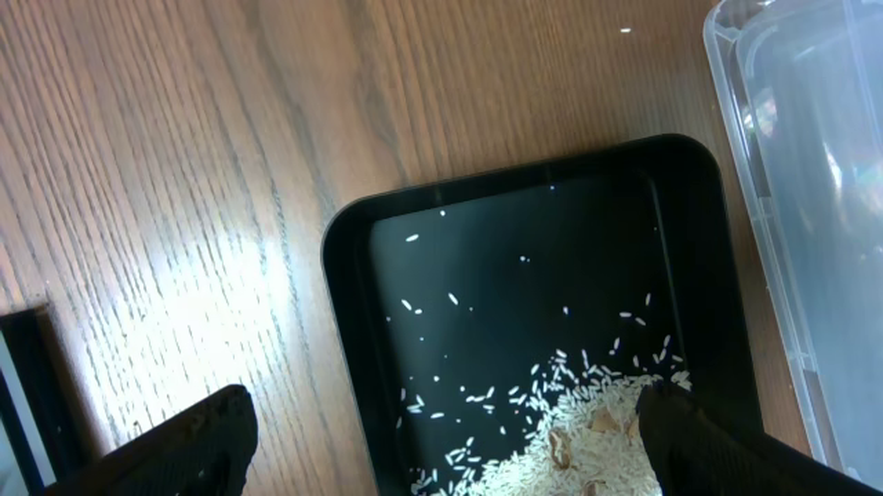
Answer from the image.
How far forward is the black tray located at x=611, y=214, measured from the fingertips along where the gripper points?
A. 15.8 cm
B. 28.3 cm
A. 15.8 cm
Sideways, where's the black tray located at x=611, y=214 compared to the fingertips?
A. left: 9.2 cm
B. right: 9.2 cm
B. right: 9.2 cm
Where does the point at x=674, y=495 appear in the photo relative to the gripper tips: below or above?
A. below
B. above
A. below
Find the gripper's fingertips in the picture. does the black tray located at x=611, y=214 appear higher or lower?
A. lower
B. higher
B. higher
